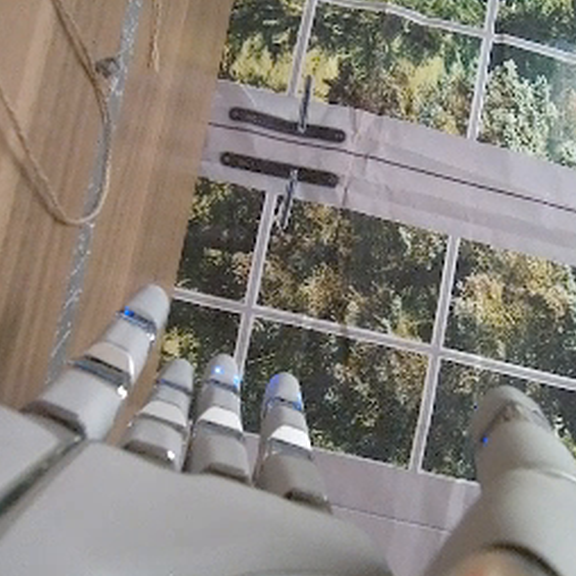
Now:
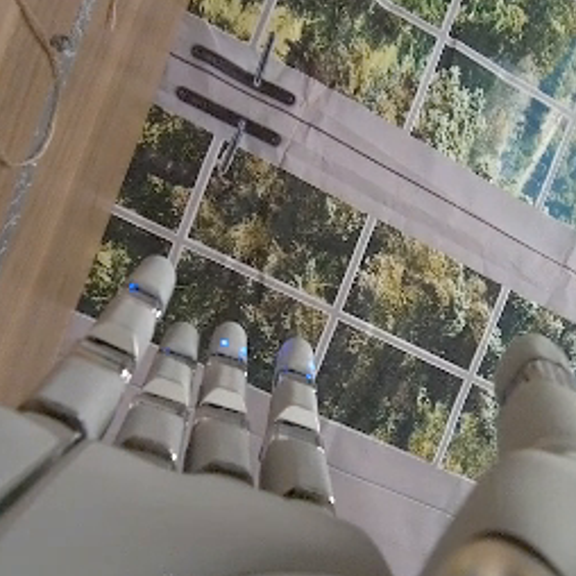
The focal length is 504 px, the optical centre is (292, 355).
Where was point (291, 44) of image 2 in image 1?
[330, 82]
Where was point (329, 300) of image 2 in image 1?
[426, 338]
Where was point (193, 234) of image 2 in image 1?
[262, 300]
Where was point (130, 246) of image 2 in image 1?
[196, 328]
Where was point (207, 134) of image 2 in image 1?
[259, 194]
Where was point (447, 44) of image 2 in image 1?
[495, 41]
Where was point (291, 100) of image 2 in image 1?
[341, 137]
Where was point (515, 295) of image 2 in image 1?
out of view
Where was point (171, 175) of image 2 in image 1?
[228, 244]
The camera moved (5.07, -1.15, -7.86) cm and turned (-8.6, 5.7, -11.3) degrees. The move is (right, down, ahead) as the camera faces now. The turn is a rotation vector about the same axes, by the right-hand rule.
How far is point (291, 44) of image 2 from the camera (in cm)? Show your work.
In image 1: (330, 82)
Lens distortion: small, but non-square pixels can throw off triangulation
Estimated depth ≈ 58.0 cm
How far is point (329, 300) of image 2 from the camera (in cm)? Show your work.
In image 1: (426, 338)
Lens distortion: small
With the camera's turn undone = (426, 338) rotated by (8.6, -5.7, 11.3) degrees = (383, 285)
Shift in x = 383 − 329 = 54 px
Pixels from centre = 383 − 292 = 91 px
Depth = (focal length × move right − pixels from centre × move ahead) / shift = (504 × 5.07 − 91 × (-7.86)) / 54 = (2555.28 − (-715.26)) / 54 = 3270.54 / 54 = 60.6 cm
